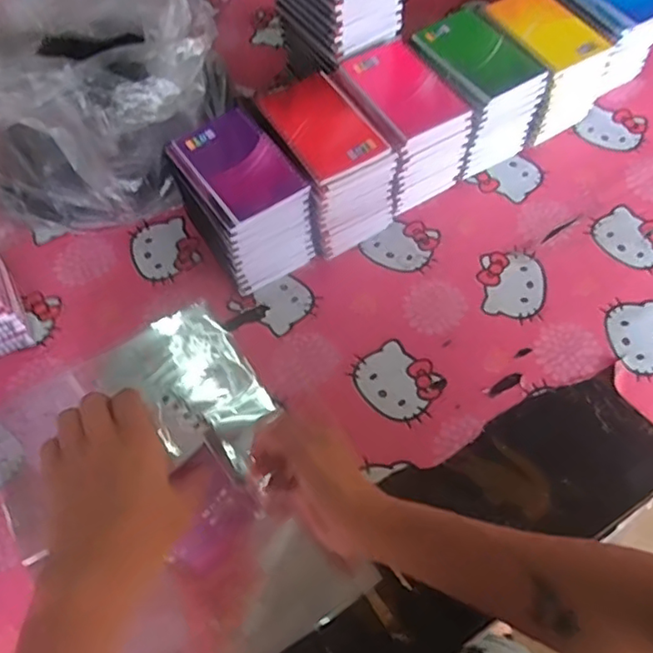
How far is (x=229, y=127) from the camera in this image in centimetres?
66.5

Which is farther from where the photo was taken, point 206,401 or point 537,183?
point 537,183

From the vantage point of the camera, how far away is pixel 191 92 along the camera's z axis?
0.59 m

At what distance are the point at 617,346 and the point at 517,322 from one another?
0.10 meters

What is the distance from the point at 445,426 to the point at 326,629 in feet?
0.68

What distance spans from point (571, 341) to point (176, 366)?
0.40 meters

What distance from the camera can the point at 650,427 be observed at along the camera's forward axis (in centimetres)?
57.7

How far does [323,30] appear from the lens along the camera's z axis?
0.66 metres

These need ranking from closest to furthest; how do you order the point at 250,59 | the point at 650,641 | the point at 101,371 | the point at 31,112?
the point at 650,641
the point at 31,112
the point at 101,371
the point at 250,59

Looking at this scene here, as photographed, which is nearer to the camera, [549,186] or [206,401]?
[206,401]

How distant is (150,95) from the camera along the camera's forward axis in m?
0.54

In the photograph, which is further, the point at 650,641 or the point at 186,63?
the point at 186,63

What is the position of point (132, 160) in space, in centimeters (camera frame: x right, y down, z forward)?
(-19.0, -16.3, 59.8)

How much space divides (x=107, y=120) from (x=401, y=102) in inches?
11.84

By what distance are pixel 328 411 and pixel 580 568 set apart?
0.26 m

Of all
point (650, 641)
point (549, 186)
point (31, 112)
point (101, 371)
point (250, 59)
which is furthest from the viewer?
point (250, 59)

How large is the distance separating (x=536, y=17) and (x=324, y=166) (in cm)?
33.2

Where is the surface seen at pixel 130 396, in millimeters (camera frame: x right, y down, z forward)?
(-142, 51, 442)

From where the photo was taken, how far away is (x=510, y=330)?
630mm

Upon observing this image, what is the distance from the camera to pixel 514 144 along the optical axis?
2.363ft

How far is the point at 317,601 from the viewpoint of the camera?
19.96 inches

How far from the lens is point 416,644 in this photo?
0.49 metres

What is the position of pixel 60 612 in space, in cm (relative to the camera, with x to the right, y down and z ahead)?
(-14.5, 15.6, 33.2)
